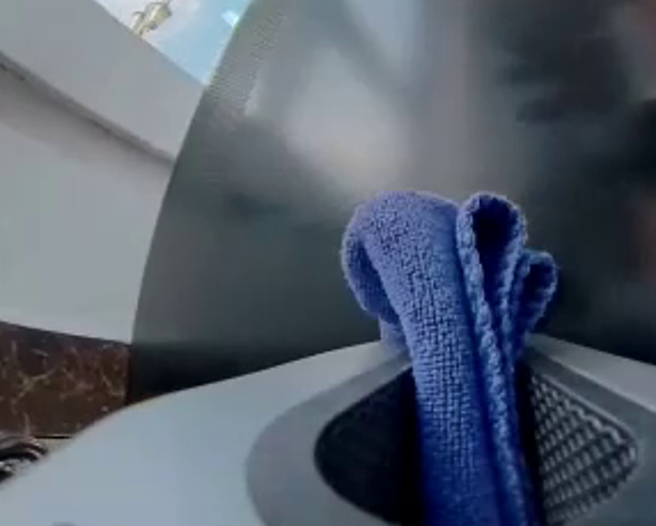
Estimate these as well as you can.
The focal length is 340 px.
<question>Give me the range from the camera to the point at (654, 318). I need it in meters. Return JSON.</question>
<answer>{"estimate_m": 0.089}</answer>
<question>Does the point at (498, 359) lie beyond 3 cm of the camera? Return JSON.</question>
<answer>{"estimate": true}</answer>
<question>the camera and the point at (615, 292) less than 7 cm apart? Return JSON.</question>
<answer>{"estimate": false}</answer>
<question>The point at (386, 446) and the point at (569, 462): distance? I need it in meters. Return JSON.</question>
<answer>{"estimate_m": 0.047}</answer>
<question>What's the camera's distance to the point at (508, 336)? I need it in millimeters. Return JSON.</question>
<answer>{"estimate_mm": 80}</answer>
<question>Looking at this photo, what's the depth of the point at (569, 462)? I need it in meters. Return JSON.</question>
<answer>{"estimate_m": 0.072}</answer>
